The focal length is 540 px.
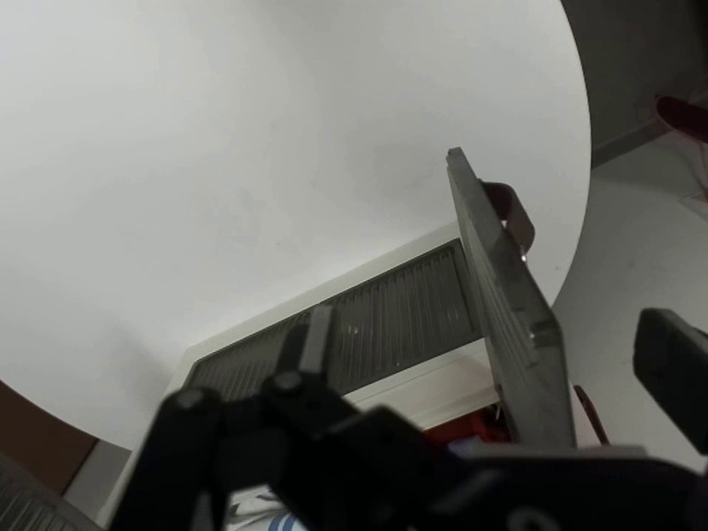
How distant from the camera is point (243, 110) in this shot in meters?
0.634

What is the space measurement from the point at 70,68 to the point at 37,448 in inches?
41.98

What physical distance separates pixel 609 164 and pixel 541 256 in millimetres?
663

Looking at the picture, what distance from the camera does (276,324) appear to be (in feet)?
2.348

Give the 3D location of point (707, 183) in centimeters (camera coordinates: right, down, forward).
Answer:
(65.9, -15.3, 97.2)

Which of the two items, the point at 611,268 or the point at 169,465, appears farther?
the point at 611,268

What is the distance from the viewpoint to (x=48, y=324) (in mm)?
801

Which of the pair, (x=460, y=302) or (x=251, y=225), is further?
(x=251, y=225)

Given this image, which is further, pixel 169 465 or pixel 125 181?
pixel 125 181

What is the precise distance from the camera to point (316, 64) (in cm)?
60.4

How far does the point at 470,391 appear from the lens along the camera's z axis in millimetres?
412

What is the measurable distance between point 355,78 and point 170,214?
0.292 metres

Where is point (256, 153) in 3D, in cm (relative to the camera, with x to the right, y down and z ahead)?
(-11.6, -13.5, 65.6)

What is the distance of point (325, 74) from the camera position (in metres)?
0.609

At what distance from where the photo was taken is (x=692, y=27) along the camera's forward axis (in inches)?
45.72

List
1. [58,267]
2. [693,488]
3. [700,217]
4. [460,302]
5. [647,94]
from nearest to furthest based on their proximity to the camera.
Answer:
[693,488] < [460,302] < [58,267] < [700,217] < [647,94]

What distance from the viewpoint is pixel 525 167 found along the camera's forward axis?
64.3 centimetres

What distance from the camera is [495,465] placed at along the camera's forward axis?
91 mm

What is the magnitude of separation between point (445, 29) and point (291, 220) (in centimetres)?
28.8

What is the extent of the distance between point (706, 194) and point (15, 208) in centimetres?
110.2

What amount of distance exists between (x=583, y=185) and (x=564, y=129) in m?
0.075

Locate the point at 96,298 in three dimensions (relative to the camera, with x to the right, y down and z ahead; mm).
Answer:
(-355, 46, 773)

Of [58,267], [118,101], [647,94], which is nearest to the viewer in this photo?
[118,101]
